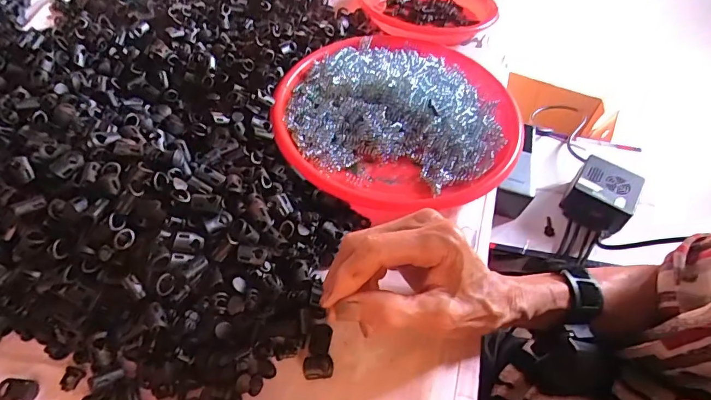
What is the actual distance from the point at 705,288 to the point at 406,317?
0.782 ft

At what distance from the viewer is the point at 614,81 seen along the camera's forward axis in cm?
121.2

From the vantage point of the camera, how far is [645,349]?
303mm

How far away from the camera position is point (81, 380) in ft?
0.90

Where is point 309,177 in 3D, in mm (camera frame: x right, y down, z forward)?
(-38, -19, 360)

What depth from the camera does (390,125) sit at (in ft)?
1.33

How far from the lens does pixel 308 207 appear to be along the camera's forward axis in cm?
35.2

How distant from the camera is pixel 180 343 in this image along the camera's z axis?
0.907 feet

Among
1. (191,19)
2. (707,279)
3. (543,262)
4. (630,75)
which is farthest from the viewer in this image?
(630,75)

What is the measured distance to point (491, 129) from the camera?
1.345ft

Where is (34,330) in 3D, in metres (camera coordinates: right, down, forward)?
(-0.210, 0.086, 0.287)

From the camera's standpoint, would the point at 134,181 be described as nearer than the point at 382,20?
Yes

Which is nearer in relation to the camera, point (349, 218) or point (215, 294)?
point (215, 294)

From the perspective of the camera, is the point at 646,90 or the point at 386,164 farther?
the point at 646,90

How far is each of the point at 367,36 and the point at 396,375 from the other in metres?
0.35

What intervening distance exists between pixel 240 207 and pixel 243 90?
0.15m

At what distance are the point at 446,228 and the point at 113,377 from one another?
22.3cm

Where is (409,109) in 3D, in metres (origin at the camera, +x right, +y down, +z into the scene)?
(0.051, -0.085, 0.409)

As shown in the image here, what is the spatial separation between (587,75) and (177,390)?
1171 millimetres

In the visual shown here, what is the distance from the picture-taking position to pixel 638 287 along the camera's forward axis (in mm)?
365

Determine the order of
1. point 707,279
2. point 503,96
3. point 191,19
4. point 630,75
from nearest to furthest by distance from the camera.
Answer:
point 707,279 → point 503,96 → point 191,19 → point 630,75

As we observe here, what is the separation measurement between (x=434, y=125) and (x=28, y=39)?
1.247 feet

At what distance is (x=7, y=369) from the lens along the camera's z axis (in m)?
0.28
